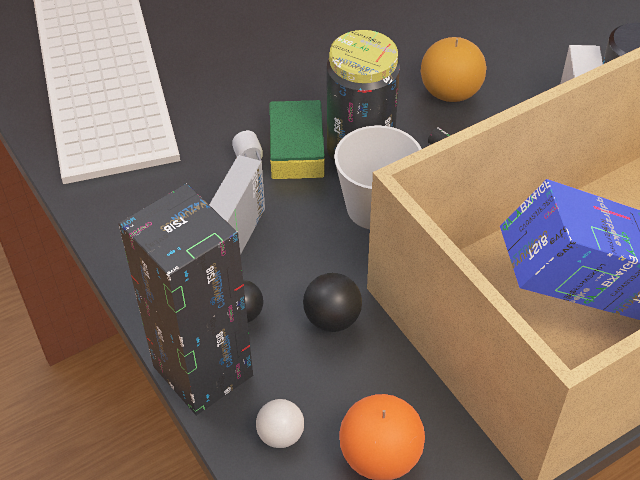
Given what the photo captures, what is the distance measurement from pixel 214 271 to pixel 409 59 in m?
0.54

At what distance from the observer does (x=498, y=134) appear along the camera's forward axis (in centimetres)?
94.0

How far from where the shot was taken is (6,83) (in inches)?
48.10

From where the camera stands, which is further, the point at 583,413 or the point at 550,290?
the point at 550,290

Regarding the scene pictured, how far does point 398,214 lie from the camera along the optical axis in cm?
88.2

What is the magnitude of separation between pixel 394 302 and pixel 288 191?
204mm

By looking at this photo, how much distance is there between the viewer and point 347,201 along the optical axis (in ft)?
3.46

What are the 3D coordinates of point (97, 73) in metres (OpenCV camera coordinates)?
(-0.264, -0.198, 1.207)

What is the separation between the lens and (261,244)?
1060 millimetres

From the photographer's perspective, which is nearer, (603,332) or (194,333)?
(194,333)

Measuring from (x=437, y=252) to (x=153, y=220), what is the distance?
0.23 m

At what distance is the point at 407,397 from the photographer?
0.94 metres

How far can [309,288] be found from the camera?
0.97 m

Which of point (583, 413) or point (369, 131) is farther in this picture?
point (369, 131)

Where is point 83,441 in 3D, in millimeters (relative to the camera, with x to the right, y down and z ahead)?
(-452, 386, 1945)

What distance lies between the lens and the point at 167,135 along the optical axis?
3.752ft

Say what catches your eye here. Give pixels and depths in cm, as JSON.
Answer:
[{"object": "box", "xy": [190, 295], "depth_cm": 80.4}, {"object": "jar", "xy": [361, 84], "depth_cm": 102.6}]

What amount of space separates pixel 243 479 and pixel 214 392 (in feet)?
0.28
